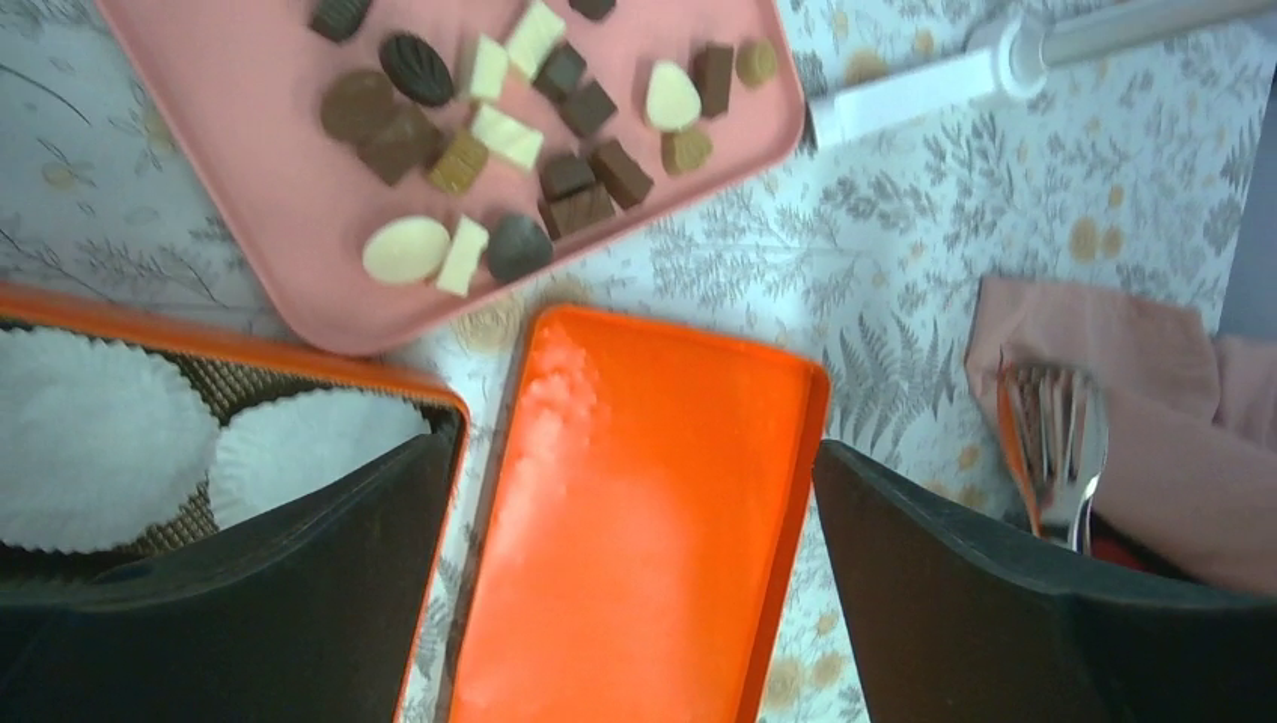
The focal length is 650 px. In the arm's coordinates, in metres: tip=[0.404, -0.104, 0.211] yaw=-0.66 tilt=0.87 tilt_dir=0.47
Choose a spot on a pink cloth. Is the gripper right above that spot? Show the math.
Pink cloth: pixel (1185, 496)
Going straight down, the gripper lands at: (459, 367)
Offset right in the picture ~ 0.417 m
Offset up in the picture ~ -0.088 m
Picture right, in the arm's axes = (cos(yaw), sin(yaw)) = (cos(-0.66), sin(-0.66)) = (0.790, -0.613)
Picture up, in the arm's axes = (-sin(yaw), cos(yaw)) = (0.613, 0.790)
Move = offset right * picture right + offset up * picture up = 0.417 * (0.790, -0.613) + (-0.088) * (0.613, 0.790) = (0.275, -0.325) m
Target = tip + move = (0.404, -0.104) + (0.275, -0.325) = (0.679, -0.429) m
Length of the move = sqrt(0.275**2 + (-0.325)**2) = 0.426 m
Lined up (within 0.02 m)? 0.426 >= 0.02, so no
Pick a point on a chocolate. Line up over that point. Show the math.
Chocolate: pixel (414, 67)
Going straight down, the gripper lands at: (459, 367)
Offset right in the picture ~ -0.020 m
Offset up in the picture ~ 0.139 m
Picture right, in the arm's axes = (cos(yaw), sin(yaw)) = (cos(-0.66), sin(-0.66)) = (0.790, -0.613)
Picture up, in the arm's axes = (-sin(yaw), cos(yaw)) = (0.613, 0.790)
Move = offset right * picture right + offset up * picture up = -0.020 * (0.790, -0.613) + 0.139 * (0.613, 0.790) = (0.069, 0.122) m
Target = tip + move = (0.404, -0.104) + (0.069, 0.122) = (0.473, 0.018) m
Length of the move = sqrt(0.069**2 + 0.122**2) = 0.140 m
Already lined up (within 0.02 m)? 0.140 >= 0.02, so no
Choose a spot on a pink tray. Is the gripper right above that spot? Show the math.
Pink tray: pixel (232, 61)
Going straight down, the gripper lands at: (459, 367)
Offset right in the picture ~ -0.092 m
Offset up in the picture ~ 0.136 m
Picture right, in the arm's axes = (cos(yaw), sin(yaw)) = (cos(-0.66), sin(-0.66)) = (0.790, -0.613)
Picture up, in the arm's axes = (-sin(yaw), cos(yaw)) = (0.613, 0.790)
Move = offset right * picture right + offset up * picture up = -0.092 * (0.790, -0.613) + 0.136 * (0.613, 0.790) = (0.011, 0.164) m
Target = tip + move = (0.404, -0.104) + (0.011, 0.164) = (0.415, 0.060) m
Length of the move = sqrt(0.011**2 + 0.164**2) = 0.164 m
Lined up (within 0.02 m)? 0.164 >= 0.02, so no
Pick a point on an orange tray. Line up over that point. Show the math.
Orange tray: pixel (667, 425)
Going straight down, the gripper lands at: (459, 367)
Offset right in the picture ~ 0.120 m
Offset up in the picture ~ -0.039 m
Picture right, in the arm's axes = (cos(yaw), sin(yaw)) = (cos(-0.66), sin(-0.66)) = (0.790, -0.613)
Picture up, in the arm's axes = (-sin(yaw), cos(yaw)) = (0.613, 0.790)
Move = offset right * picture right + offset up * picture up = 0.120 * (0.790, -0.613) + (-0.039) * (0.613, 0.790) = (0.071, -0.104) m
Target = tip + move = (0.404, -0.104) + (0.071, -0.104) = (0.475, -0.208) m
Length of the move = sqrt(0.071**2 + (-0.104)**2) = 0.126 m
Already lined up (within 0.02 m)? 0.126 >= 0.02, so no
